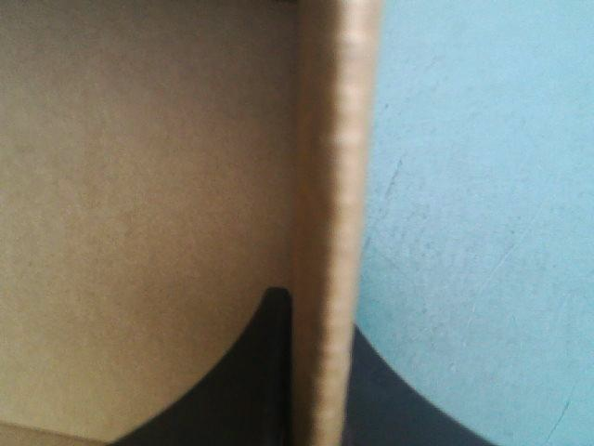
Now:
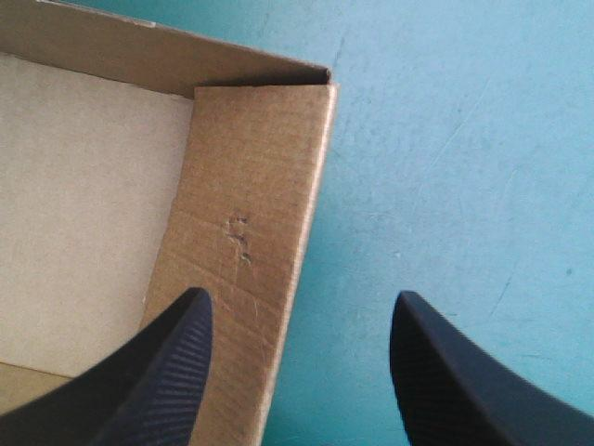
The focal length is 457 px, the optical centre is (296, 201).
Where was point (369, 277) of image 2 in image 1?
[423, 389]
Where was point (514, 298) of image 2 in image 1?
[571, 423]
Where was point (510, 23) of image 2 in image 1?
[560, 153]
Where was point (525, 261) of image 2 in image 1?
[582, 385]
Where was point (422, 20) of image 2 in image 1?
[476, 148]
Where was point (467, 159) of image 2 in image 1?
[521, 278]
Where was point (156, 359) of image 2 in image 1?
on the gripper
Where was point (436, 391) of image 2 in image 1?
on the gripper
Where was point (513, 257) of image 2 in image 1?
[570, 381]
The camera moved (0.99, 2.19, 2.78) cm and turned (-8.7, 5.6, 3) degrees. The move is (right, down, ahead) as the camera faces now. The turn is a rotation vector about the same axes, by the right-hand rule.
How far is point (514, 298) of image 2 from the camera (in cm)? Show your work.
Same point in image 1: (571, 423)
Lens distortion: small
With the camera's turn undone = (571, 423) rotated by (8.7, -5.6, -3) degrees = (509, 322)
Shift in y = 322 − 298 = 24 px
Pixels from centre = 322 − 201 = 121 px
Depth = (focal length × move down − pixels from centre × move ahead) ÷ shift = (457 × 2.19 − 121 × 2.78) ÷ 24 = (1000.83 − 336.38) ÷ 24 = 664.45 ÷ 24 = 27.7 cm
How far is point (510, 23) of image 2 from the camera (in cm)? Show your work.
Same point in image 1: (560, 153)
Lens distortion: small
With the camera's turn undone = (560, 153) rotated by (8.7, -5.6, -3) degrees = (506, 73)
Shift in y = 73 − 23 = 50 px
Pixels from centre = 73 − 201 = -128 px
Depth = (focal length × move down − pixels from centre × move ahead) ÷ shift = (457 × 2.19 − (-128) × 2.78) ÷ 50 = (1000.83 − (-355.84)) ÷ 50 = 1356.67 ÷ 50 = 27.1 cm
